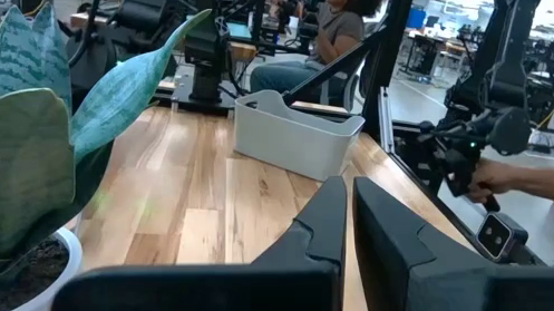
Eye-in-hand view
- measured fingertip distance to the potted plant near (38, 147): 17.6 cm
